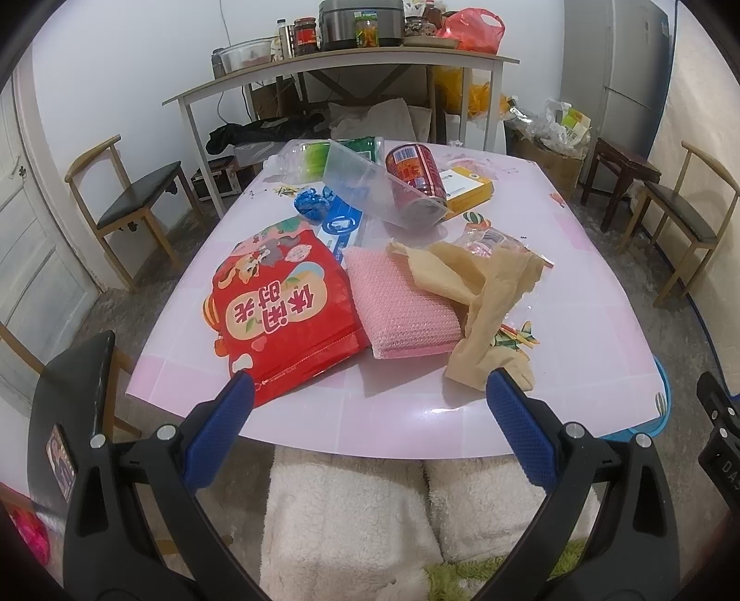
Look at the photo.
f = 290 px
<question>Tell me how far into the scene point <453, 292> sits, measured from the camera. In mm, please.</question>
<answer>The depth is 219 mm.</answer>
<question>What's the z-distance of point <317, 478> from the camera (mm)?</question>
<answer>204 mm.</answer>
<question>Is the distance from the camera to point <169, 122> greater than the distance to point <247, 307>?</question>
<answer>Yes.</answer>
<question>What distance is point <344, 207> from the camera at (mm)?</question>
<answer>349 mm or so.</answer>
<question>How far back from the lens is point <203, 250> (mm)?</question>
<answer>It's about 370 mm away.</answer>
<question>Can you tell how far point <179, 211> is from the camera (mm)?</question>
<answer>Close to 1365 mm.</answer>
